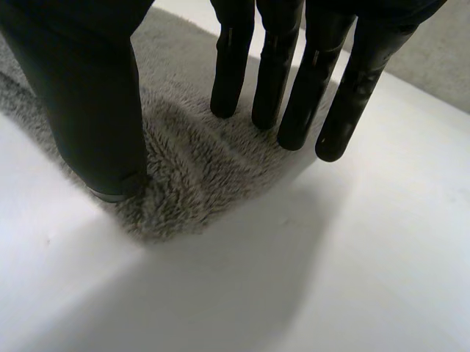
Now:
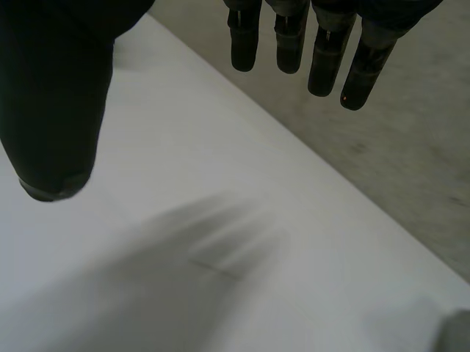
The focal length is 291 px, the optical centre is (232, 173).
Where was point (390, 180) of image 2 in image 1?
[438, 57]
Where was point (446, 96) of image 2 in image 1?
out of view
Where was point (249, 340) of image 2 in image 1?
[288, 190]
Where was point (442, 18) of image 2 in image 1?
out of view
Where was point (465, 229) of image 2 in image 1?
out of view
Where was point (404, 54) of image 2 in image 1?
out of view
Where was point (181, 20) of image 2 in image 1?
out of view
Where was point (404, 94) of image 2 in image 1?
out of view
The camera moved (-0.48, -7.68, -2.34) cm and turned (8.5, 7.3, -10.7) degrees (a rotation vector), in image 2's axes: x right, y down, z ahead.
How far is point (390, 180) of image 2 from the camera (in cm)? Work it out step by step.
Same point in image 1: (438, 57)
Lens distortion: small
Without the rotation = (438, 57) rotated by (-8.5, -7.3, 10.7) degrees = (393, 143)
Disparity in y = 143 - 180 = -37 px
Pixels from centre = 143 - 173 = -30 px
Depth = (focal length × move down - pixels from centre × move ahead) / disparity = (291 × (-7.68) - (-30) × (-2.34)) / (-37) = (-2234.88 - 70.2) / (-37) = -2305.08 / (-37) = 62.3 cm
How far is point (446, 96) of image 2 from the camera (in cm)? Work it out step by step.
Same point in image 1: out of view, so can't triangulate
Depth by eye ≈ 54.1 cm
